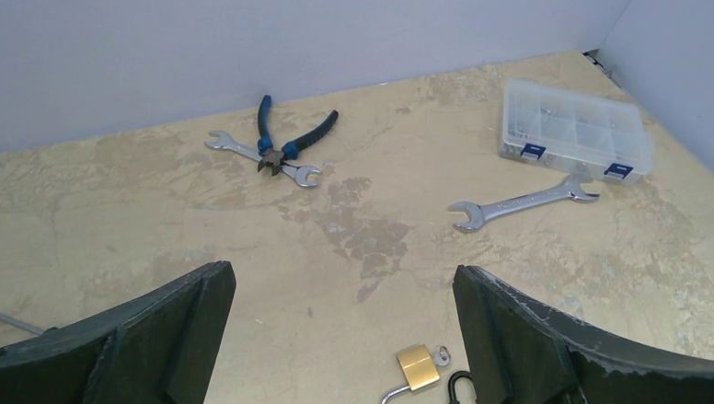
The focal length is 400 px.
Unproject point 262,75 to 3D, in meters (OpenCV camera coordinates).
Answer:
(-0.134, -0.180, 0.568)

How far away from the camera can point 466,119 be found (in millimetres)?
614

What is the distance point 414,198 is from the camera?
51.8 centimetres

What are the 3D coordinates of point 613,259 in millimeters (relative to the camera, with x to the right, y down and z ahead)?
(321, 71, 484)

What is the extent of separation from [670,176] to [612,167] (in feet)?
0.427

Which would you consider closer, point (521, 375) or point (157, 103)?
point (521, 375)

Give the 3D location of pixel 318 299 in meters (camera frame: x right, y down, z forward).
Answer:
(-0.041, 0.106, 0.429)

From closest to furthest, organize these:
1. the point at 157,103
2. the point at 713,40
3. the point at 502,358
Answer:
the point at 502,358 → the point at 157,103 → the point at 713,40

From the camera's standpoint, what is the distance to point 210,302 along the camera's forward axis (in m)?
0.125

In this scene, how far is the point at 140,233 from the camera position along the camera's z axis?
462 mm

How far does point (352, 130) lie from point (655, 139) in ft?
1.598

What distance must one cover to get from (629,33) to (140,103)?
832mm

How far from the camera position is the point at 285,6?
50.3 cm

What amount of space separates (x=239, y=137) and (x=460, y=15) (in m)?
0.380

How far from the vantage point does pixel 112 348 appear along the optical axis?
77 millimetres

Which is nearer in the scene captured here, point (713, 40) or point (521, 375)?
point (521, 375)

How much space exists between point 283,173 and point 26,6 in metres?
0.315

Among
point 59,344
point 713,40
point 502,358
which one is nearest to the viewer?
point 59,344

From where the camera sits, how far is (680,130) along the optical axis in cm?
66.1

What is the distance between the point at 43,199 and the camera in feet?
1.575

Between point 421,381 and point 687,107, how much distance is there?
2.128 feet

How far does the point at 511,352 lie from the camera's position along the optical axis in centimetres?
9.3

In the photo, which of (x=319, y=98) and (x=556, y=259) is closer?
(x=556, y=259)
